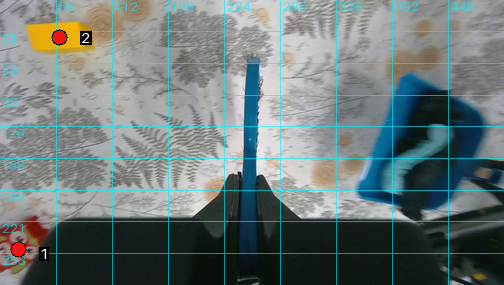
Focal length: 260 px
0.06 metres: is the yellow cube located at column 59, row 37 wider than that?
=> no
